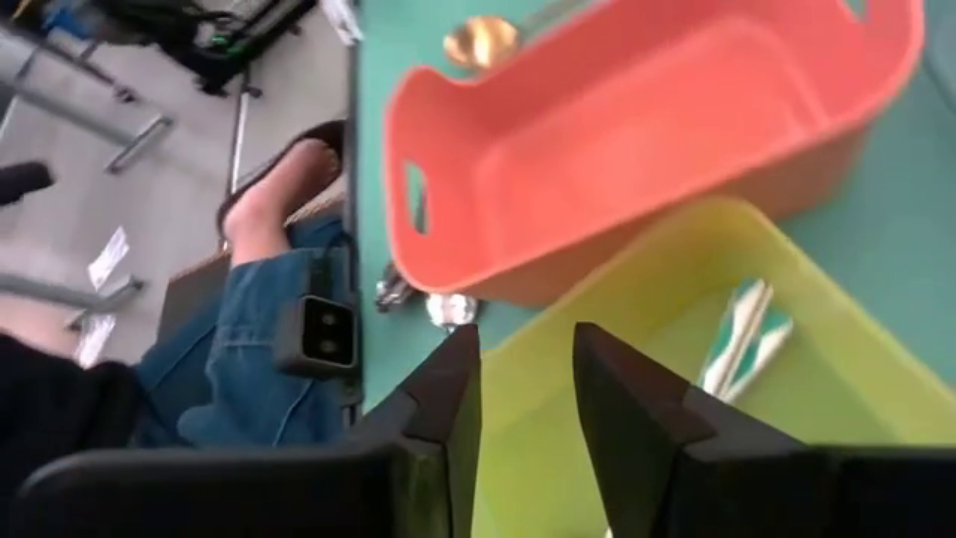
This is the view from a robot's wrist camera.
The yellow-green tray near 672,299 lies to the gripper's right.
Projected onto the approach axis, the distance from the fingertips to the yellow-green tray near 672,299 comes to 3.7 inches.
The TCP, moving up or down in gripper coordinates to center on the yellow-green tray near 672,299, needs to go 1.2 inches down.
